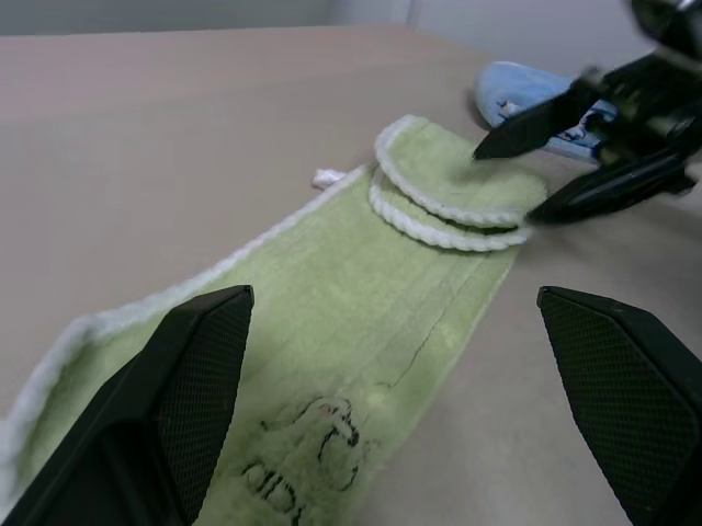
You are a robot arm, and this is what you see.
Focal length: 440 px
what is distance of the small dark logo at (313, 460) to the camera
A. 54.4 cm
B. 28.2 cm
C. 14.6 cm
C
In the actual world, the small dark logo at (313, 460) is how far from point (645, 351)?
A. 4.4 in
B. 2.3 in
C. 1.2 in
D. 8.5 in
A
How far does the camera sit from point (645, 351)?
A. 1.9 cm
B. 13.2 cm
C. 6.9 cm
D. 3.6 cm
C
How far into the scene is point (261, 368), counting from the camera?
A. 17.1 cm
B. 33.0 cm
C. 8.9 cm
A
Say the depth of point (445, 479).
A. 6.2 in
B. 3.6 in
A
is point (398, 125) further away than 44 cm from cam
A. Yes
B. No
B
